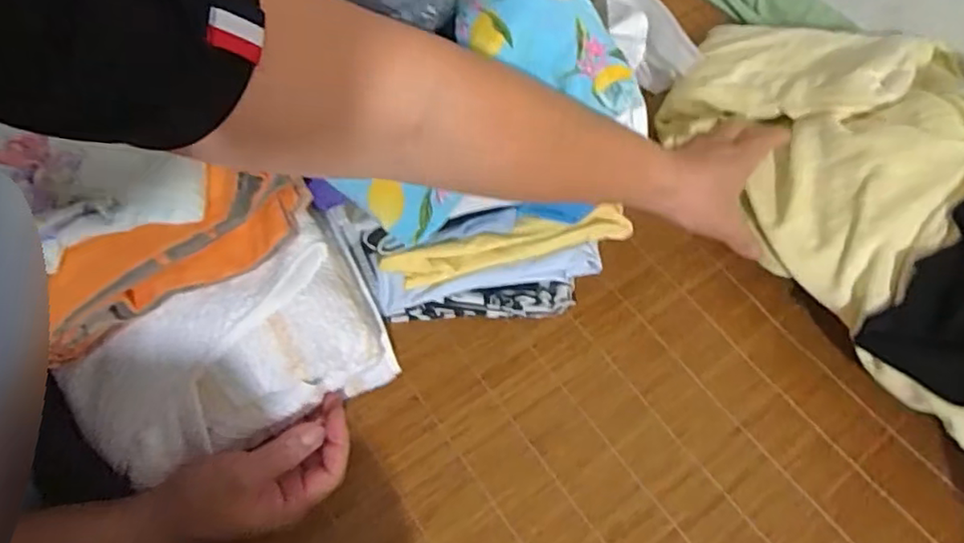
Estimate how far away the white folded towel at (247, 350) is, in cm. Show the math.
Edge pixels: (81, 430), (367, 286)
True span ≈ 21.6 cm
Span in pixels = √((367 − 81)² + (430 − 286)²) = 320 px
Focal length ≈ 610 px
Distance = focal length × true span / span in pixels = 610 × 21.6 / 320 = 41.2 cm
